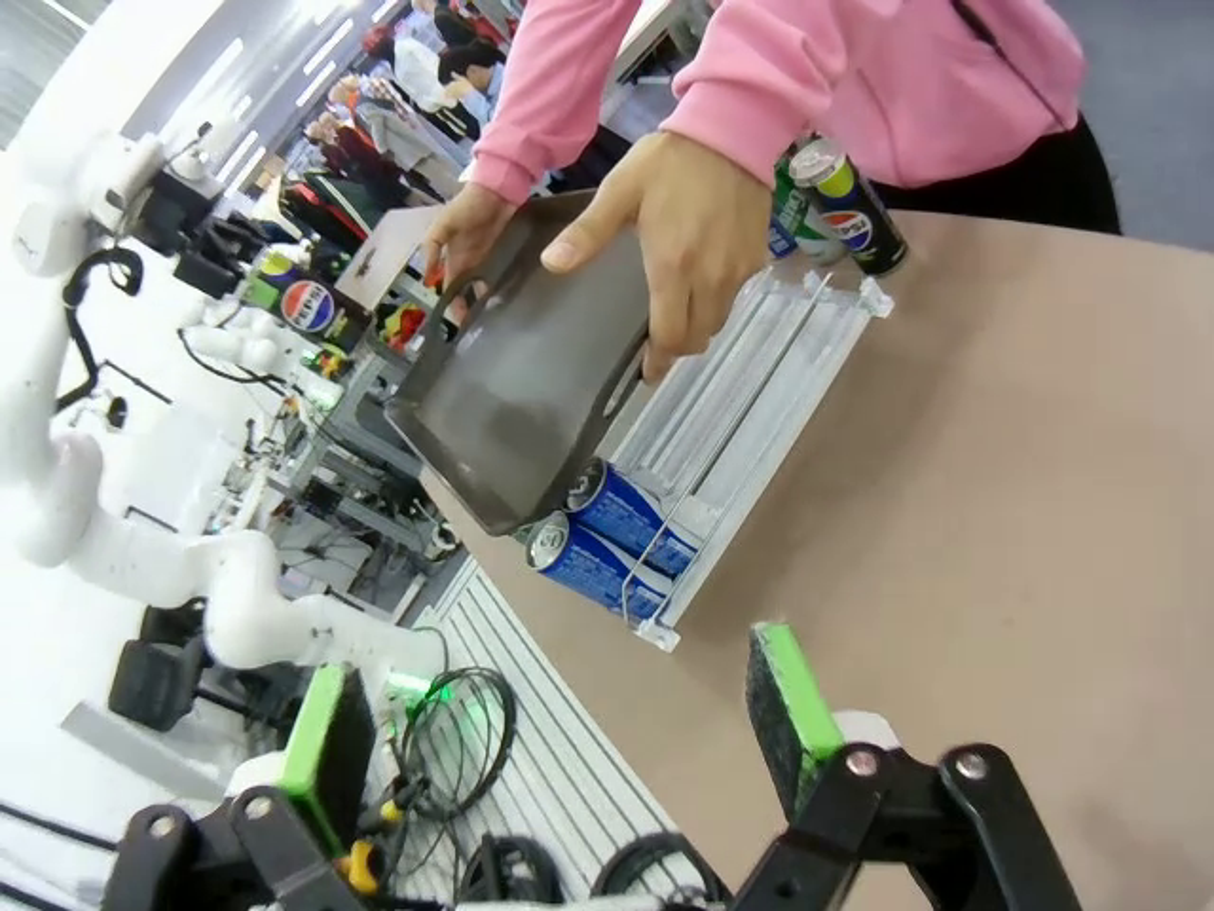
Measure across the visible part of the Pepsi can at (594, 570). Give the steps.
Physical size ~ 4.6 cm
Edges: (581, 592), (610, 545)
Size in pixels = sqrt((610 - 581)**2 + (592 - 545)**2) = 55 px
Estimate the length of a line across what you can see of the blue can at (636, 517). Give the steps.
Physical size ~ 4.8 cm
Edges: (618, 545), (650, 496)
Size in pixels = sqrt((650 - 618)**2 + (545 - 496)**2) = 59 px
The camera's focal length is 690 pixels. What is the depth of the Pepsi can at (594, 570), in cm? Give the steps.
Distance from the camera = focal length * physical size / size in pixels = 690 * 4.6 / 55 = 57.7 cm
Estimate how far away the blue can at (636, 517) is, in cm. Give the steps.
Distance from the camera = focal length * physical size / size in pixels = 690 * 4.8 / 59 = 56.1 cm
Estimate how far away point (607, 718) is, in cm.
59.9
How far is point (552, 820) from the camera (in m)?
0.768
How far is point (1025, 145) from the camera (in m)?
0.547
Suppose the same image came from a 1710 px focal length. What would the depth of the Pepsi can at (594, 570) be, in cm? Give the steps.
Distance from the camera = focal length * physical size / size in pixels = 1710 * 4.6 / 55 = 143.0 cm
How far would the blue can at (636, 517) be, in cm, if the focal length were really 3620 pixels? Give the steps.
Distance from the camera = focal length * physical size / size in pixels = 3620 * 4.8 / 59 = 294.5 cm
